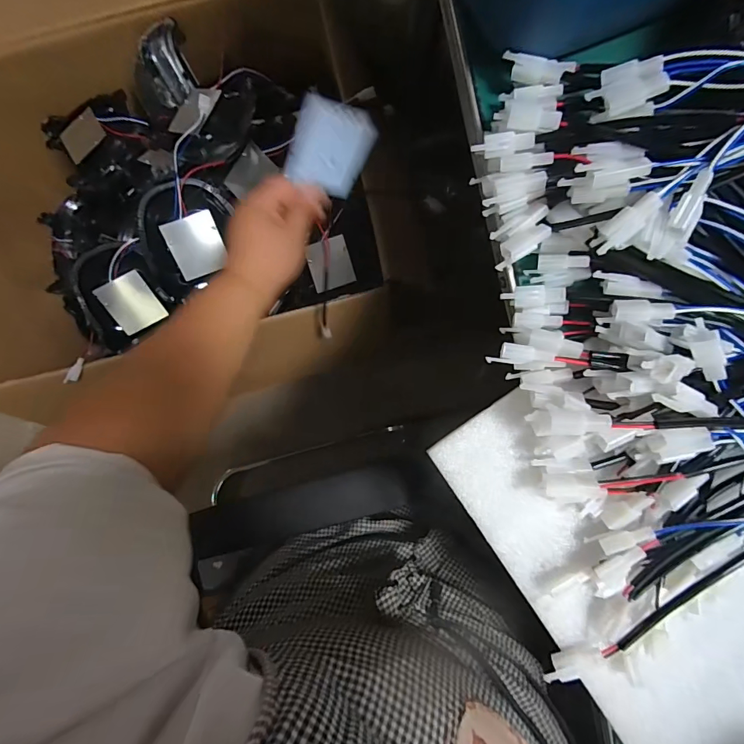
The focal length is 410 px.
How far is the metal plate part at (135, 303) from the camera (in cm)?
56.2
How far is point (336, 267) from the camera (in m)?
0.60
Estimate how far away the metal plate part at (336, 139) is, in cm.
36.4
